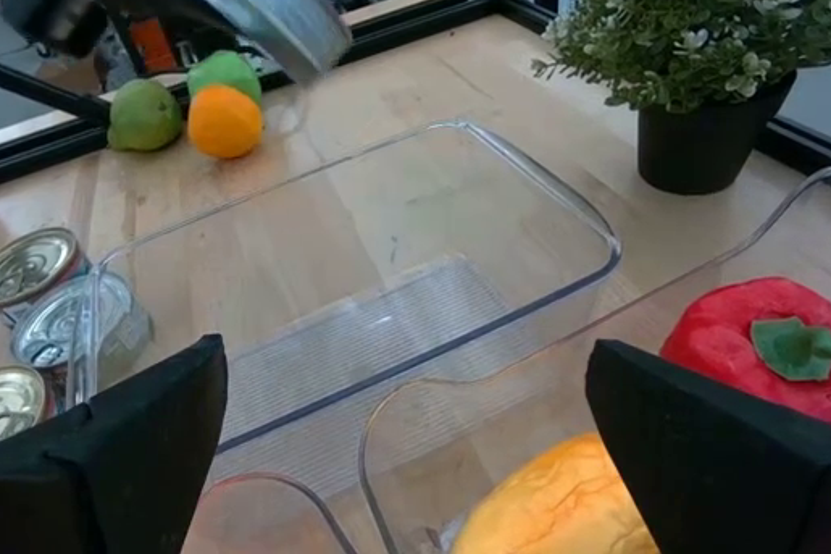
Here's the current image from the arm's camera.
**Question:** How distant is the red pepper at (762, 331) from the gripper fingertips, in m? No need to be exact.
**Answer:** About 0.17 m straight-line.

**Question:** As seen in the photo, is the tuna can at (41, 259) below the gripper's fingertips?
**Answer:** No.

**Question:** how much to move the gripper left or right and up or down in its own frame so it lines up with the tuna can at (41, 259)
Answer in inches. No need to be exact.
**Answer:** To center the tuna can at (41, 259) on the tool axis, the gripper moves 10 in left and 3 in down.

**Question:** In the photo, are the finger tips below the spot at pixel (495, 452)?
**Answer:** No.

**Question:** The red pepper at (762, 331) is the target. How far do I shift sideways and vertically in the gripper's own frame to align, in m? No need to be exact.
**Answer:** In gripper coordinates, pointing the fingers straight at the red pepper at (762, 331) calls for a shift of 0.15 m right and 0.04 m down.

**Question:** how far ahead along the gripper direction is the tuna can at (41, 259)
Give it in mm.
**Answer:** Something like 290 mm.

